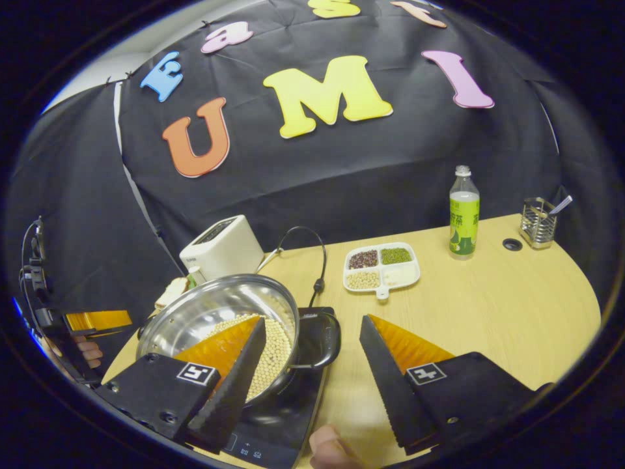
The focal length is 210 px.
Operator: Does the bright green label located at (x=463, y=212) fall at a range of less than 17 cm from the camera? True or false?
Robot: false
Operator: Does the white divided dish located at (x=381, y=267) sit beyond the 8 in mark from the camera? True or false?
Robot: true
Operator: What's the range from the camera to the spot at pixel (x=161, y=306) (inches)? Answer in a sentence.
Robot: The spot at pixel (x=161, y=306) is at a depth of 17 in.
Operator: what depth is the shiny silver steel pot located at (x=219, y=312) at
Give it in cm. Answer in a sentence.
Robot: The estimated depth of the shiny silver steel pot located at (x=219, y=312) from the camera is 32 cm.
